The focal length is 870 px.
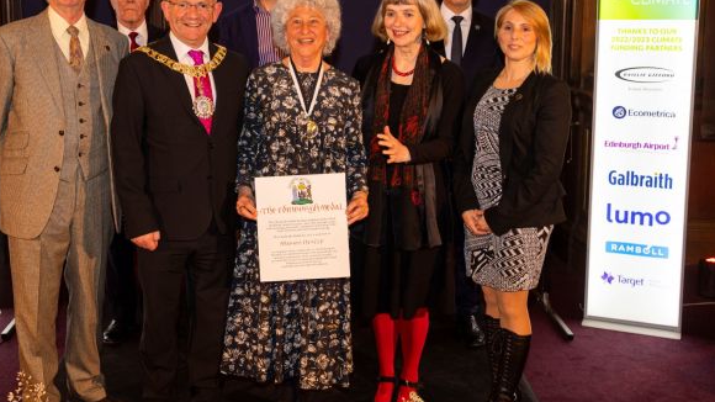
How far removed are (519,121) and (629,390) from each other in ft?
4.91

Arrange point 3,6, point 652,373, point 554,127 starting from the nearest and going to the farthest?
1. point 554,127
2. point 652,373
3. point 3,6

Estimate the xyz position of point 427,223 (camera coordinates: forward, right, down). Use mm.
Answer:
(3254, 256, 84)

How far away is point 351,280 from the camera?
349cm

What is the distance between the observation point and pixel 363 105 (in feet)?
10.7

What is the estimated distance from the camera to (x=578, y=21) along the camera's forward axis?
225 inches

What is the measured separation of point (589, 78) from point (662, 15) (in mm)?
1297

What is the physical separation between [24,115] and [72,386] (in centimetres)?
108

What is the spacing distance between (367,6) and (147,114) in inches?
119

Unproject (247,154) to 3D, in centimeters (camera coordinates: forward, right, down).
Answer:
(308, -39, -16)

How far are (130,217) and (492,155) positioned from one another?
52.0 inches

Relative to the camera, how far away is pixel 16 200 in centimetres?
305

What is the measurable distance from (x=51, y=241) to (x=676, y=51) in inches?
123

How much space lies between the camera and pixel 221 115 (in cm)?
304

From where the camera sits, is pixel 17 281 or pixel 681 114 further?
pixel 681 114

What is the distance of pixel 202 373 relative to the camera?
3.20 metres

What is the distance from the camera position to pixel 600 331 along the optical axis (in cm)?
470

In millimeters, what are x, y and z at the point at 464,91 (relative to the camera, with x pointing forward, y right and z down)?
(3328, 401, -413)

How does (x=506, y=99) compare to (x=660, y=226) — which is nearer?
(x=506, y=99)

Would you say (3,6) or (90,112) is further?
(3,6)

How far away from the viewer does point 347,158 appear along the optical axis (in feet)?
10.3

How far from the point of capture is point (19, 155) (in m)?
3.03

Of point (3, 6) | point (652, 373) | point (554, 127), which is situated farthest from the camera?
point (3, 6)
